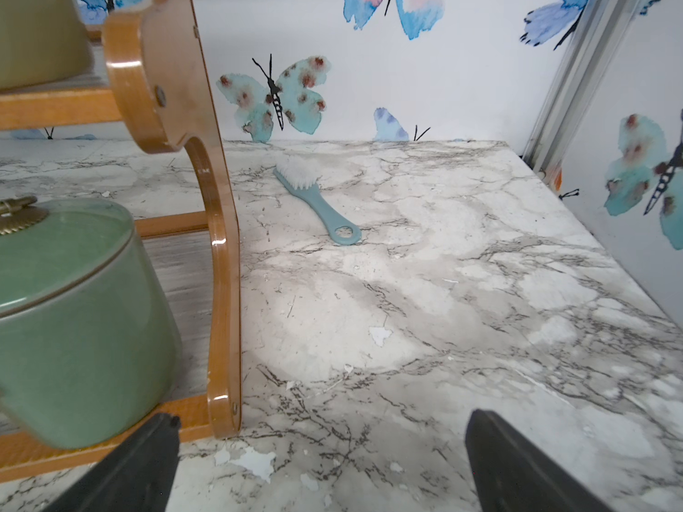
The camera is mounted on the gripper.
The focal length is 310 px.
Prompt: In a straight line, how far is the small blue brush near (316, 198) from the fingertips?
Options: 0.272 m | 0.527 m
Response: 0.272 m

